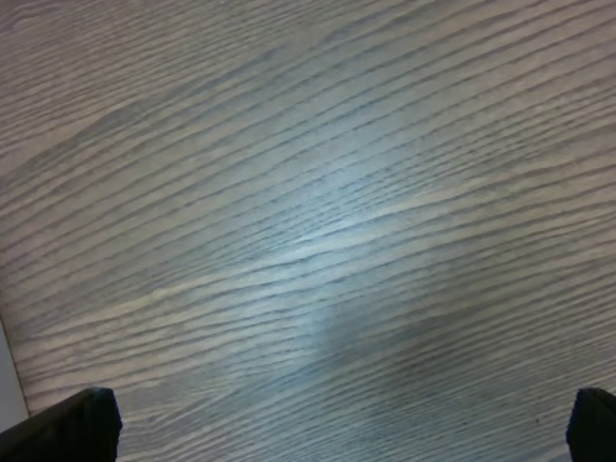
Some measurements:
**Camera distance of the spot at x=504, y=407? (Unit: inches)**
10.6 inches

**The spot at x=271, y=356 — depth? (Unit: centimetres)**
29.0 centimetres

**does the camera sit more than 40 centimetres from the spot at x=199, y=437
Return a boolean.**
False

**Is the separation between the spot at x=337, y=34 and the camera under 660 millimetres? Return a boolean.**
True

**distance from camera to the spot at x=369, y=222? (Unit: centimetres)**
28.8 centimetres

